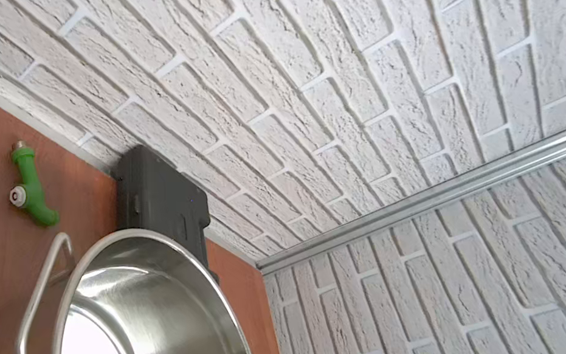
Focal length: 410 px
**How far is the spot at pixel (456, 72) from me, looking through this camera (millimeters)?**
706 millimeters

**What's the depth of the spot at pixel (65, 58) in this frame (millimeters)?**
479 millimeters

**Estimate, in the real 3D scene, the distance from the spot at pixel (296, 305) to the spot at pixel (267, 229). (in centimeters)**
17.7 centimeters

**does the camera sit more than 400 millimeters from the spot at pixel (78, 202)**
yes

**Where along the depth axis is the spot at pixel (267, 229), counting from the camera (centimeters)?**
89.7 centimeters

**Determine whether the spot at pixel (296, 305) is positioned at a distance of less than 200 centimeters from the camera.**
yes

